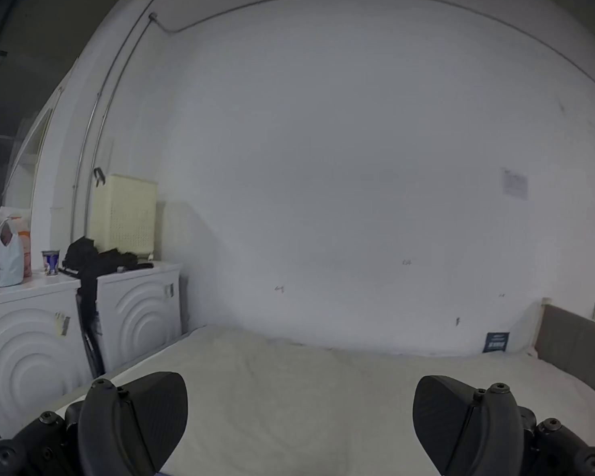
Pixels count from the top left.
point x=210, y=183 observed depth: 1.34 metres
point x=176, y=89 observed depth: 1.47 metres
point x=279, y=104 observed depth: 1.24 metres
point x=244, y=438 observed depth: 0.42 metres
